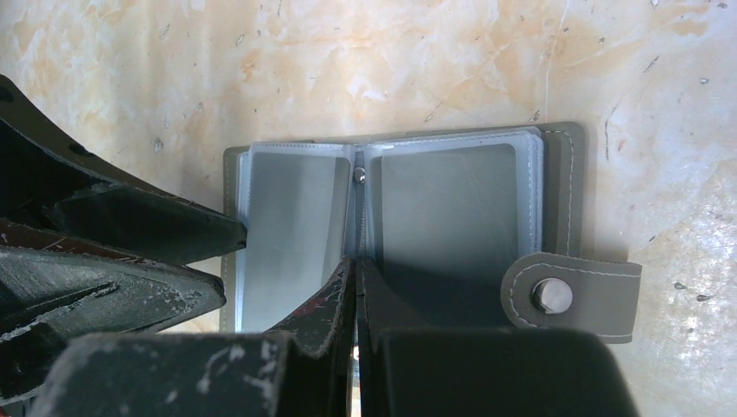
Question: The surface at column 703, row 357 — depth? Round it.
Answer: 10 cm

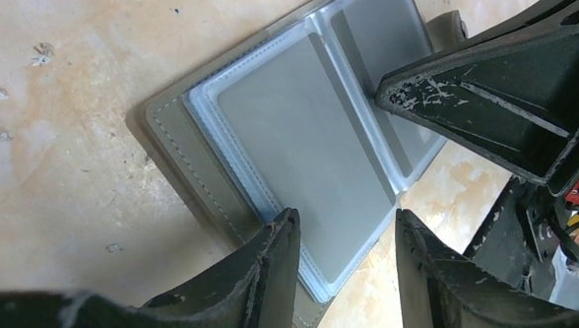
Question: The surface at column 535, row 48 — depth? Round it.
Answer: 15 cm

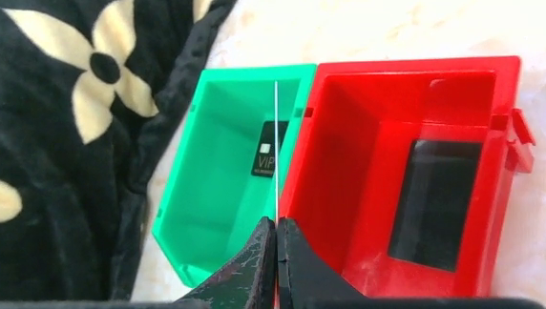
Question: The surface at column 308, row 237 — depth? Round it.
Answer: 27 cm

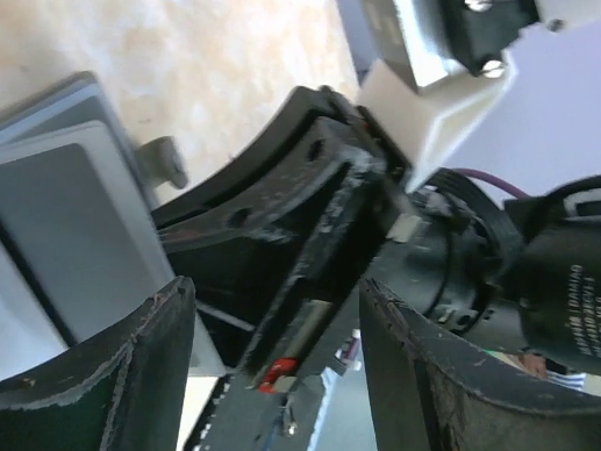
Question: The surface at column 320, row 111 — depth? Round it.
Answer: 17 cm

